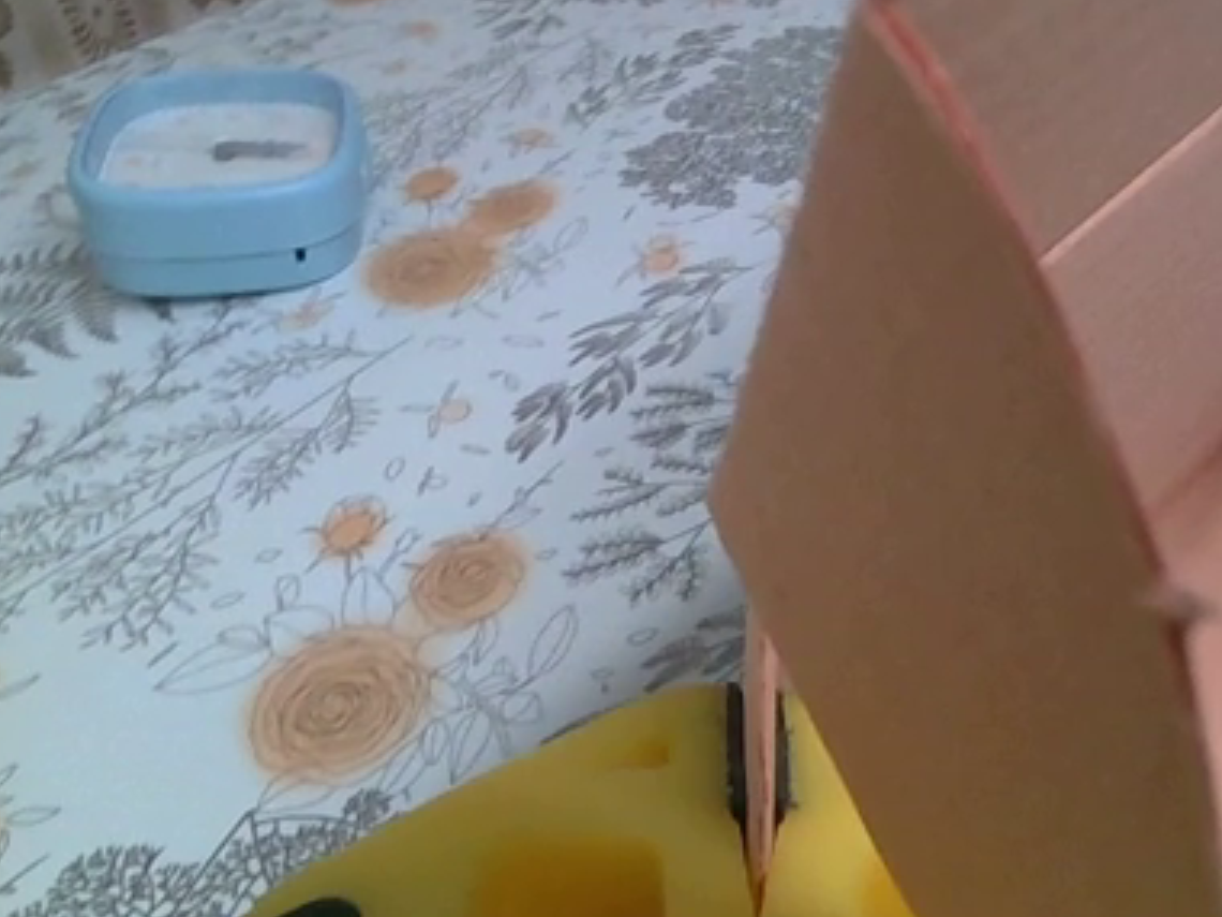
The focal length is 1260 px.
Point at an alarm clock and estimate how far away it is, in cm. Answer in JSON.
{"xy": [217, 181], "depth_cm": 41.2}
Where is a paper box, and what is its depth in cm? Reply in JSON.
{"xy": [1159, 619], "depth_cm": 4.2}
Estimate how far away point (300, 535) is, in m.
0.323
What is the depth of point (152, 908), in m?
0.243
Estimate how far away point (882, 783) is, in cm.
6.3
